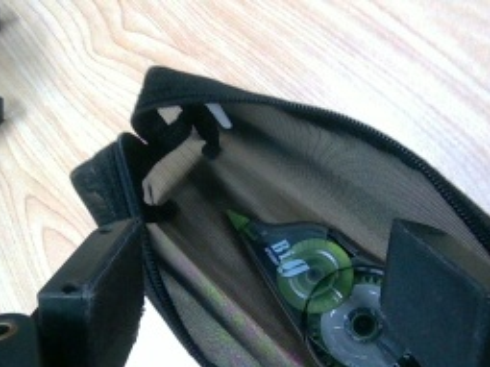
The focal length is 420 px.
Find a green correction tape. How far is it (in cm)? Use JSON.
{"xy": [323, 277], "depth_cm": 17.6}
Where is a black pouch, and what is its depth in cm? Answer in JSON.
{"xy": [269, 158], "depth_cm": 20.2}
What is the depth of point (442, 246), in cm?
8.3
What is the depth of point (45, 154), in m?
0.263
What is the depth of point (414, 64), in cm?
20.1
